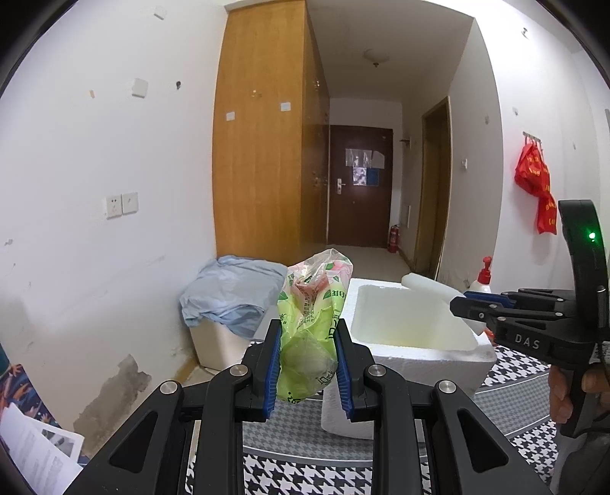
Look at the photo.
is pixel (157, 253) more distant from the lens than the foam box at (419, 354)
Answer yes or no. Yes.
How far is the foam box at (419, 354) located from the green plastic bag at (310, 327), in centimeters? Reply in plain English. ~14.3 cm
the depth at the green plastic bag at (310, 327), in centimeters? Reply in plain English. The depth is 10.2 cm.
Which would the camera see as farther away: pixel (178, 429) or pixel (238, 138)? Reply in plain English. Pixel (238, 138) lies farther out.
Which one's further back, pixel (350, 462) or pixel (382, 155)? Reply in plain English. That's pixel (382, 155).
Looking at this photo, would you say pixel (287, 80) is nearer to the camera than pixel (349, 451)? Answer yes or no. No.
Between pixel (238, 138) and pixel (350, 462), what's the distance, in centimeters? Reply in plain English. Just about 155.0 cm.
